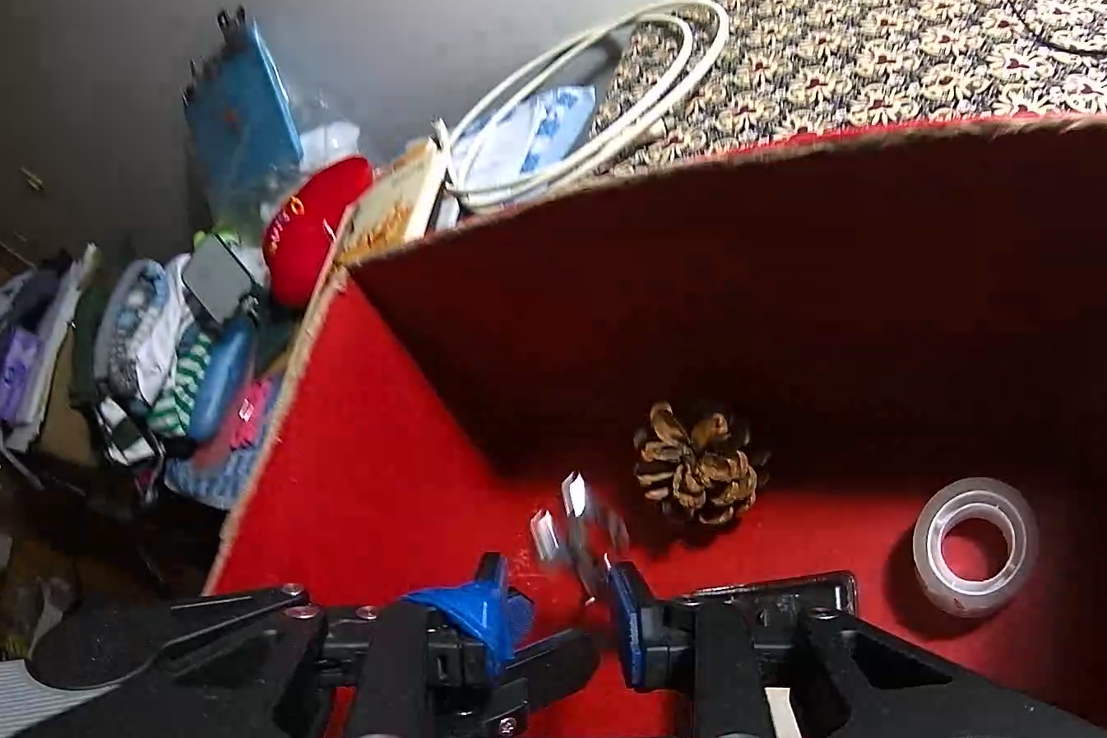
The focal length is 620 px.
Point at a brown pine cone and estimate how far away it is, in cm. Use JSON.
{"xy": [696, 471], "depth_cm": 20.2}
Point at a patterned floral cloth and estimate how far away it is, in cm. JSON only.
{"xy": [937, 34], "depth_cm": 27.0}
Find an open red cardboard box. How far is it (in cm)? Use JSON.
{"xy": [369, 461], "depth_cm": 23.1}
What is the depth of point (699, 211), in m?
0.153
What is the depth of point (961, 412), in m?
0.180
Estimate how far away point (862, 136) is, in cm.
11.7
